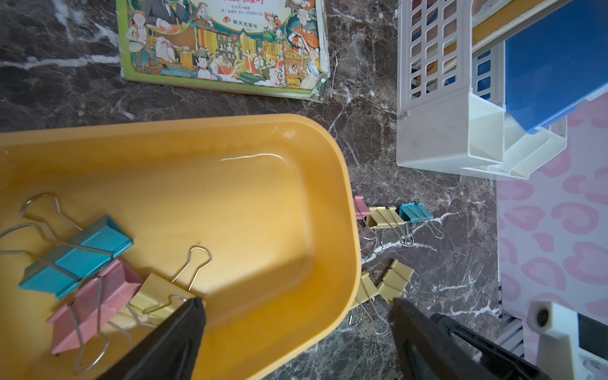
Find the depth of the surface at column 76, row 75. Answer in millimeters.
The surface at column 76, row 75 sits about 153 mm away.

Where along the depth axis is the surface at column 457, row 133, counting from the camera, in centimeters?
It's roughly 23.2 cm from the lens.

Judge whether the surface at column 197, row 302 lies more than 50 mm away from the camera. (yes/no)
yes

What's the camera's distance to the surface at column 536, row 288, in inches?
Depth: 18.5 in.

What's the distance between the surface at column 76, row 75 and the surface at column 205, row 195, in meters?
My estimate is 0.119 m.

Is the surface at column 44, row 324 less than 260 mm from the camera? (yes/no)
yes

